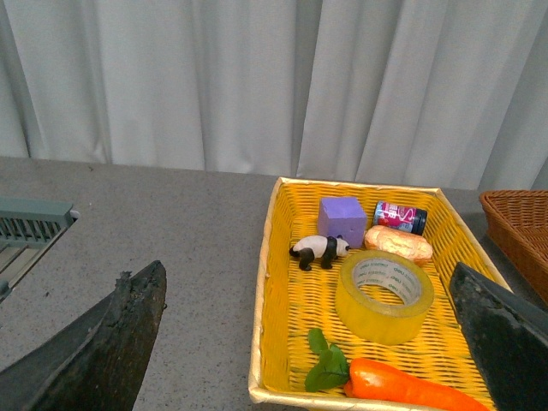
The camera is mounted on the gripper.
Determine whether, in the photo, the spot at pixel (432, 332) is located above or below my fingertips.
Below.
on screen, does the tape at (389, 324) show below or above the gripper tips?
Below.
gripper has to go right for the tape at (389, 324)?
Yes.
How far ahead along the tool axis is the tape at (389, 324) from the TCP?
180 millimetres.
